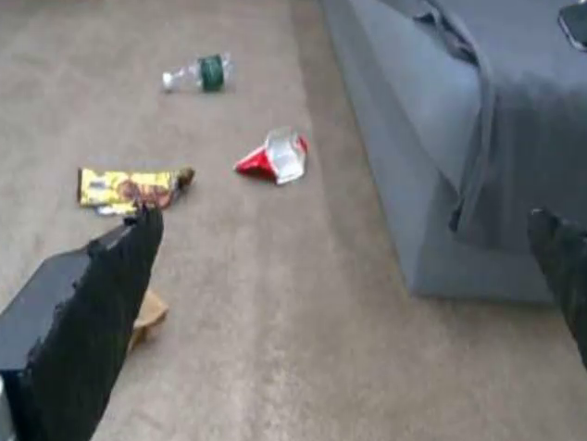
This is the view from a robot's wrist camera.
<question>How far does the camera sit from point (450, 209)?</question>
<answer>I'd say 0.634 metres.</answer>
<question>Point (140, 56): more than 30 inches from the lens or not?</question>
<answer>Yes.</answer>
